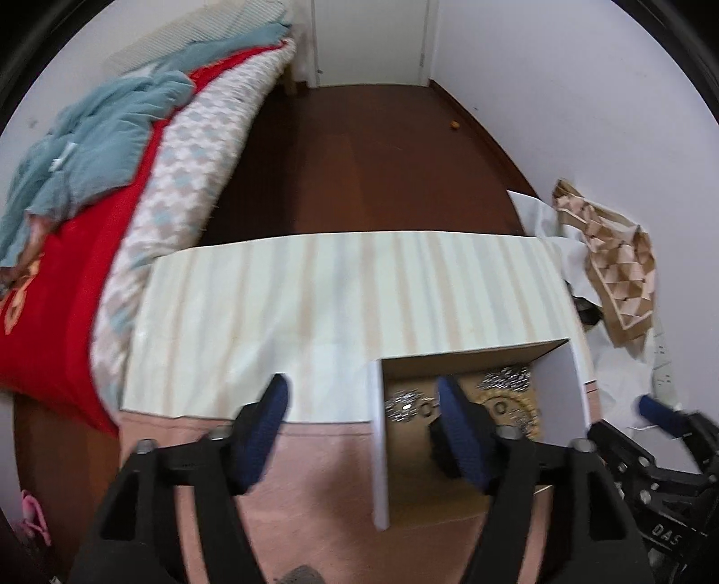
1. What's the spatial distance between the point at [321, 476] and the point at [237, 166]?
[1] 132.2 cm [2] 217.5 cm
1
2. Compute the depth of the point at [175, 342] in camera coordinates.
[1] 36.5 cm [2] 25.5 cm [3] 52.2 cm
2
3. Less than 70 cm from the camera: is that where the point at [351, 161] is?
[1] Yes [2] No
2
4. How much distance separates the camera from the point at [321, 476]?
[1] 20.5 cm [2] 10.7 cm
1
